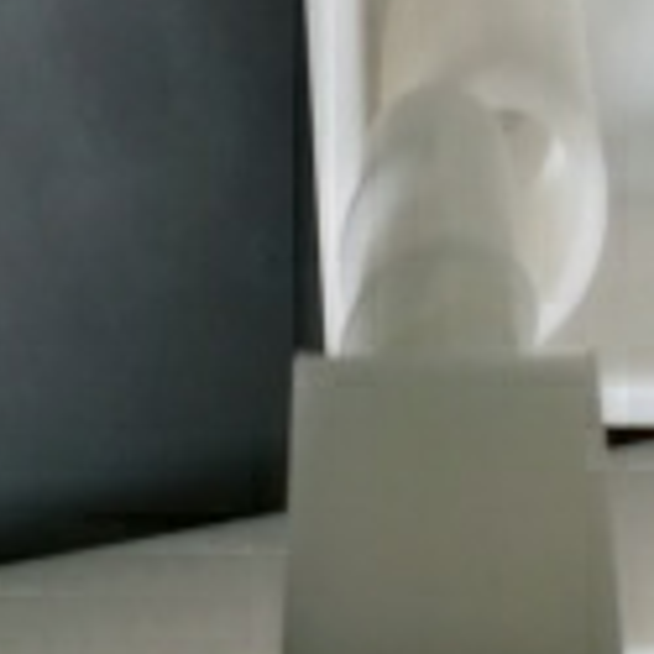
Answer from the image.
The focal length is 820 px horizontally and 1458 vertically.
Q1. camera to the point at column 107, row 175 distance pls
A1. About 16.3cm

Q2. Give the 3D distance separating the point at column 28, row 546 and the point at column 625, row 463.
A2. About 14.7cm

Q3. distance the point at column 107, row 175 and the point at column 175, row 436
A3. About 4.4cm

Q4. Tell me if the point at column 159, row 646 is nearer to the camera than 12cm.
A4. No

